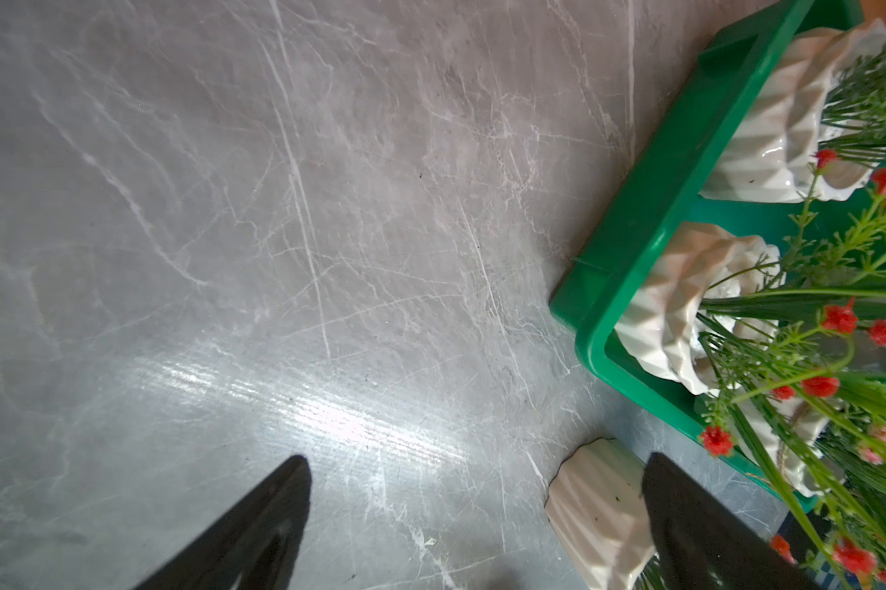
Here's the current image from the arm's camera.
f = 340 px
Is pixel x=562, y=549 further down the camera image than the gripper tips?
Yes.
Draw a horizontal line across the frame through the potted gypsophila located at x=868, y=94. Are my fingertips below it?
Yes.
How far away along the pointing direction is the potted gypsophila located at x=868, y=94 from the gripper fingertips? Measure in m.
About 0.112 metres.
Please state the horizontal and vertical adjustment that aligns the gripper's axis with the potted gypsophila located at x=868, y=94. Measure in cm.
The in-plane displacement from the gripper axis to the potted gypsophila located at x=868, y=94 amounts to 17.7 centimetres right and 8.8 centimetres up.
